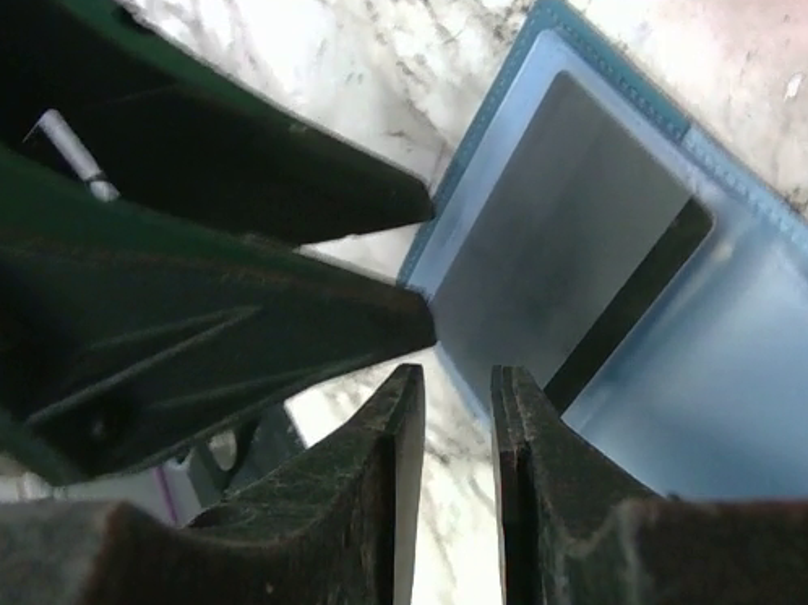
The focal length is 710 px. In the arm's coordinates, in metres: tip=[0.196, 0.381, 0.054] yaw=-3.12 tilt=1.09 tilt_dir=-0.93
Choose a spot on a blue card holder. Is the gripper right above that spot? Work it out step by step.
Blue card holder: pixel (617, 266)
Spot straight below the gripper: (584, 357)
Offset right in the picture ~ 0.010 m
Offset up in the picture ~ 0.023 m
Picture right, in the arm's axes = (cos(yaw), sin(yaw)) = (cos(-3.12), sin(-3.12)) = (-1.000, -0.022)
Picture up, in the arm's axes = (-sin(yaw), cos(yaw)) = (0.022, -1.000)
Move = offset right * picture right + offset up * picture up = 0.010 * (-1.000, -0.022) + 0.023 * (0.022, -1.000) = (-0.009, -0.023) m
New position = tip + move = (0.196, 0.381) + (-0.009, -0.023) = (0.187, 0.358) m
Distance to move = sqrt((-0.009)**2 + (-0.023)**2) = 0.025 m
Lined up (within 0.02 m)? 0.025 >= 0.02, so no
